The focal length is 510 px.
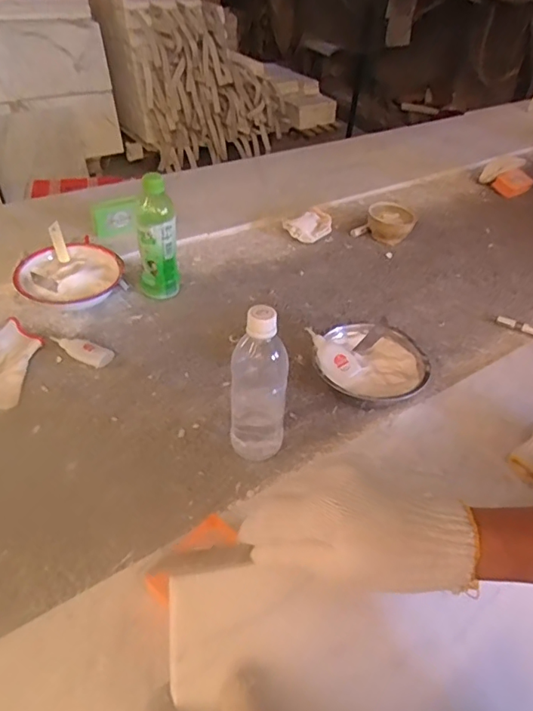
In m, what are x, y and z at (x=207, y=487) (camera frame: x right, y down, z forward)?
(-0.068, 0.152, 0.592)

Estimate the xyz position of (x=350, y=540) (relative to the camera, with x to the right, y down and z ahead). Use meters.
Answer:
(0.050, 0.110, 0.305)

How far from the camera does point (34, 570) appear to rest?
511 millimetres

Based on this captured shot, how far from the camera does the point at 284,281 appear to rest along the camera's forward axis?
930 mm

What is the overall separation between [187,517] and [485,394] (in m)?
0.457

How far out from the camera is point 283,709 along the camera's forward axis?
33.5cm

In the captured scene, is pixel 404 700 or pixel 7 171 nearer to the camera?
pixel 404 700

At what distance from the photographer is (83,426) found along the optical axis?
0.650 m

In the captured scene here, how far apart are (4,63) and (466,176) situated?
6.747ft

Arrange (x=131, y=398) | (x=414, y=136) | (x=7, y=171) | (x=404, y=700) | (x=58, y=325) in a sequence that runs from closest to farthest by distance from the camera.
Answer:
(x=404, y=700) < (x=131, y=398) < (x=58, y=325) < (x=414, y=136) < (x=7, y=171)

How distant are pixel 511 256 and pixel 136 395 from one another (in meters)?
0.810

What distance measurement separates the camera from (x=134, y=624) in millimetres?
468

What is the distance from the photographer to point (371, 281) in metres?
0.945

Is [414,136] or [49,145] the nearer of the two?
[414,136]

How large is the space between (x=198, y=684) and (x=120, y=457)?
13.67 inches

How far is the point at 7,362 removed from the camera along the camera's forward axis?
70.1 centimetres

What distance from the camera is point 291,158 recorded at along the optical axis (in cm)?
131.2

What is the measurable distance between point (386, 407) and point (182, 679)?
0.467 m

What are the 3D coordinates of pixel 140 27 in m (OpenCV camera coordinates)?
(-0.606, -1.573, 2.454)

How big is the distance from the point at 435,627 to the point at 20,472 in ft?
1.524

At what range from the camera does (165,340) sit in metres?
0.779

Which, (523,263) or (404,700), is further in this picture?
(523,263)

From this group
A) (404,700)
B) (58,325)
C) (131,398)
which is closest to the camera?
(404,700)
